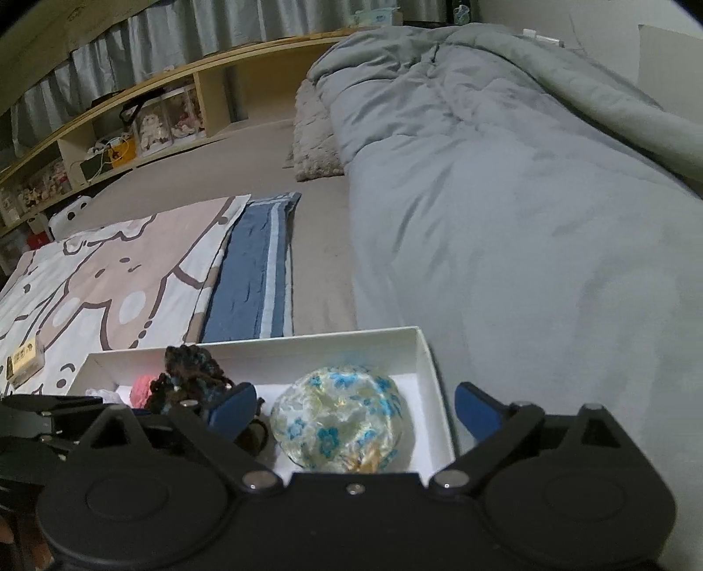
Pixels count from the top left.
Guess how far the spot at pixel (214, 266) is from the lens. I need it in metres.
0.382 m

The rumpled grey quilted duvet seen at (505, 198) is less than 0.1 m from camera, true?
No

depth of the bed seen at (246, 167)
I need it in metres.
0.728 m

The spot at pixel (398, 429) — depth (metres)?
0.191 m

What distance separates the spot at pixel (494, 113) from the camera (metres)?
0.333 m

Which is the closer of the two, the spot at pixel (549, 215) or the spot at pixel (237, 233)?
The spot at pixel (549, 215)

